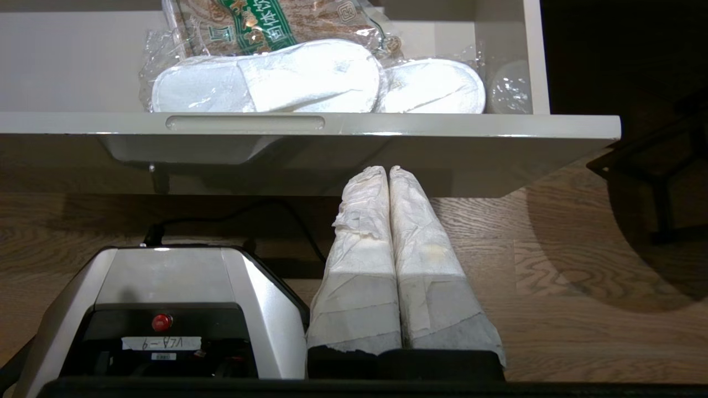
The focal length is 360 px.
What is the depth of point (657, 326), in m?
0.79
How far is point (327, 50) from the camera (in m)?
0.42
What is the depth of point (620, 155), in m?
0.79
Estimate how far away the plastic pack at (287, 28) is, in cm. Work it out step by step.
Physical size ~ 29.7 cm
Edge pixels: (170, 28), (392, 29)
Apparent size = sqrt((392 - 170)**2 + (29 - 28)**2) = 222 px
Depth = focal length * physical size / apparent size = 360 * 29.7 / 222 = 48.2 cm
